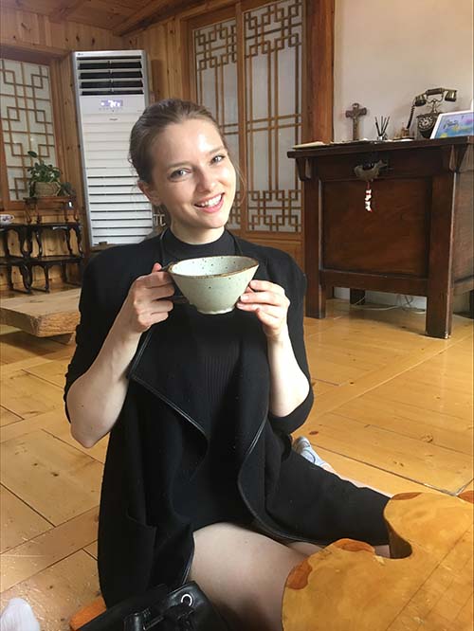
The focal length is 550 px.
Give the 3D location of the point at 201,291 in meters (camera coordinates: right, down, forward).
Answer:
(-0.04, -0.03, 0.69)

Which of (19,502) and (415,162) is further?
(415,162)

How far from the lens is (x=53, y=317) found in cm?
275

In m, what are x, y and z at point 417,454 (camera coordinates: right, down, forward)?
(0.54, 0.42, 1.66)

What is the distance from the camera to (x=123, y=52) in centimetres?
493

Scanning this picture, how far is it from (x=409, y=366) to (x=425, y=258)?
0.70 metres

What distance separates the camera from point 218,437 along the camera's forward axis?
926 mm

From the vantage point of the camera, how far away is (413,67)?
3299 mm

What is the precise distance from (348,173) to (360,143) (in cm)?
21

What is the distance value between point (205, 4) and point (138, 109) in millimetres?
1126

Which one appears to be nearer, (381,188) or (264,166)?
(381,188)

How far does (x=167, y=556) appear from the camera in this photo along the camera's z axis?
2.93 feet

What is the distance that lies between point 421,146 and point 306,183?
2.49 feet

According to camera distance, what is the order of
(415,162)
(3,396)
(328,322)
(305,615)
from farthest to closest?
(328,322) > (415,162) > (3,396) > (305,615)

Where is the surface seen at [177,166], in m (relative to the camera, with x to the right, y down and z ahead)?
(-0.10, -0.24, 0.89)

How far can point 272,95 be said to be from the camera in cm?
412

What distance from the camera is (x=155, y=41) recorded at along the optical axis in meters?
4.94

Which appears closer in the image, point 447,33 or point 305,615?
point 305,615

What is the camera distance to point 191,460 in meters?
0.91

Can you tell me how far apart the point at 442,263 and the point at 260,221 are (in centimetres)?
190

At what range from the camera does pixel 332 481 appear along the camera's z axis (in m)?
1.03

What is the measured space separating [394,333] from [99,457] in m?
1.82

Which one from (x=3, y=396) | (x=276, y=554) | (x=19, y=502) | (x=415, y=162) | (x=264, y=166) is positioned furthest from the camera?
(x=264, y=166)
